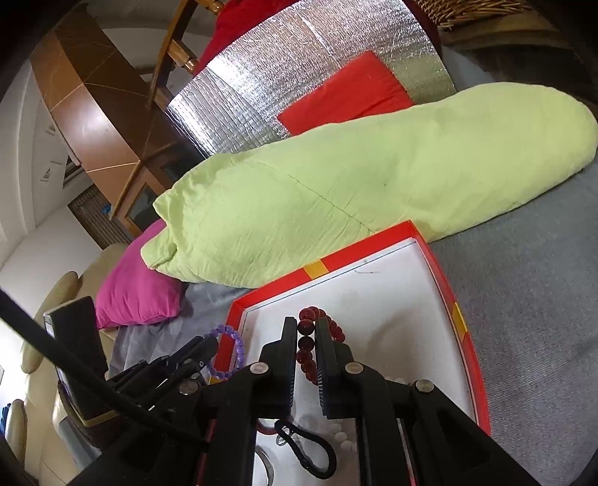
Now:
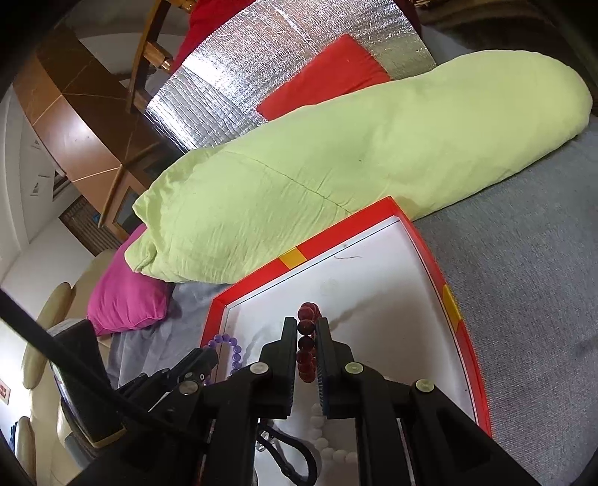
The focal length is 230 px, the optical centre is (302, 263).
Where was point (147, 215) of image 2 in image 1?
[168, 214]
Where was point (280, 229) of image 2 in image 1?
[305, 241]
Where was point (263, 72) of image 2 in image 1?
[286, 82]
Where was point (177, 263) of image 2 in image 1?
[198, 264]
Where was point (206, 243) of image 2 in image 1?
[230, 248]
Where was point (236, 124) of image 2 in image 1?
[256, 130]
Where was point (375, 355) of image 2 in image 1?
[391, 360]
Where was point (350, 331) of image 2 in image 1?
[367, 340]
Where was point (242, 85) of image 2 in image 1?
[265, 93]
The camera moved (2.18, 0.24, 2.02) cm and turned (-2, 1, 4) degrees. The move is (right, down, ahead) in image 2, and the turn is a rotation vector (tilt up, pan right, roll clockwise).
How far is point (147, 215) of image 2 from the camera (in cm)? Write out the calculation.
Same point in image 1: (168, 214)
Lens distortion: too large to triangulate
Depth ≈ 35.0 cm
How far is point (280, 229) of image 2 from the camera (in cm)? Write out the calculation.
Same point in image 1: (305, 241)
Lens distortion: small
Corrected for the turn = (305, 241) rotated by (2, -1, -4) degrees = (299, 233)
Parallax in x = 299 − 280 = 19 px
Pixels from centre = 299 − 302 = -3 px
Depth = (focal length × move right − pixels from centre × move ahead) ÷ parallax = (230 × 2.18 − (-3) × 2.02) ÷ 19 = (501.4 − (-6.06)) ÷ 19 = 507.46 ÷ 19 = 26.7 cm
